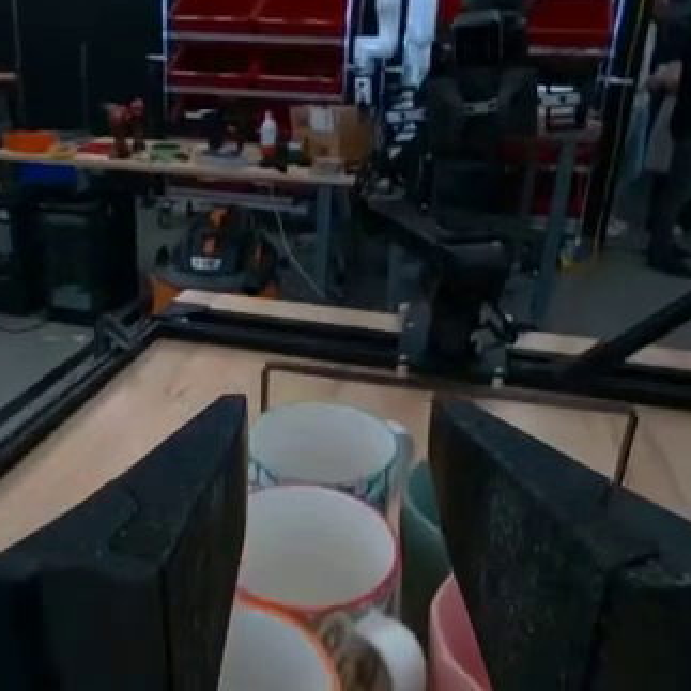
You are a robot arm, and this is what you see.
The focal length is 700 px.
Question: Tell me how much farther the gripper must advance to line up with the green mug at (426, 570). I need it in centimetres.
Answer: 17.4

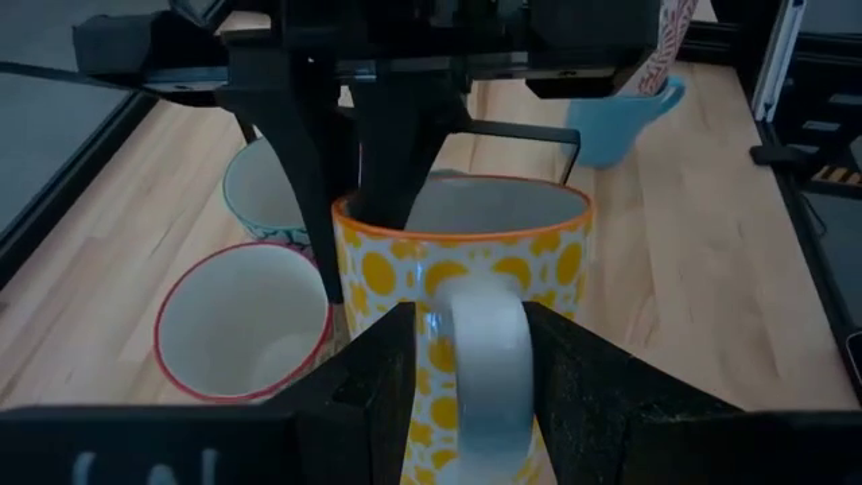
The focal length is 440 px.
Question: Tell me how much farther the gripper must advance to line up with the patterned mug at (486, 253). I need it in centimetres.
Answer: 0.5

